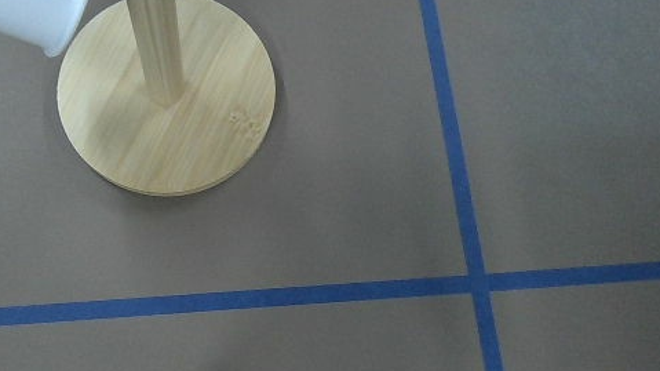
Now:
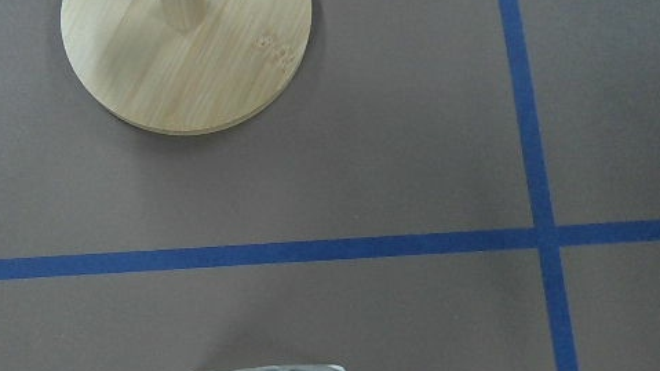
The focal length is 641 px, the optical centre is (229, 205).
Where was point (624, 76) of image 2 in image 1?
[540, 145]
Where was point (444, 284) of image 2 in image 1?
[392, 325]
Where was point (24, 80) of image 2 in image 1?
[23, 147]
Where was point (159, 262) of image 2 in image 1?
[144, 308]
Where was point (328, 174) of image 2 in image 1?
[291, 229]
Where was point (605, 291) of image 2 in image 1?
[528, 329]
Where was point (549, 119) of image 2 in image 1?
[478, 181]
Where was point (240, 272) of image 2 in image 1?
[215, 316]
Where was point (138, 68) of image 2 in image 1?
[126, 137]
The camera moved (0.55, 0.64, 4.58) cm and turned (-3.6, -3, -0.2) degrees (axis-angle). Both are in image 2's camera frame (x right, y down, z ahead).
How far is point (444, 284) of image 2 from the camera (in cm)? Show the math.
Match in image 1: (392, 325)
Lens distortion: small
Corrected for the turn = (392, 325) rotated by (3.6, 3, 0.2) degrees = (426, 286)
Disparity in x = 426 - 444 = -18 px
Pixels from centre = 426 - 229 = 197 px
Depth = (focal length × move right - pixels from centre × move ahead) / disparity = (641 × 0.55 - 197 × 4.58) / (-18) = (352.55 - 902.26) / (-18) = -549.71 / (-18) = 30.5 cm
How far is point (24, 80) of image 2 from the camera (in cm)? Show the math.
Match in image 1: (23, 147)
Lens distortion: small
Corrected for the turn = (23, 147) rotated by (3.6, 3, 0.2) degrees = (58, 107)
Disparity in x = 58 - 24 = 34 px
Pixels from centre = 58 - 229 = -171 px
Depth = (focal length × move right - pixels from centre × move ahead) / disparity = (641 × 0.55 - (-171) × 4.58) / 34 = (352.55 - (-783.18)) / 34 = 1135.73 / 34 = 33.4 cm
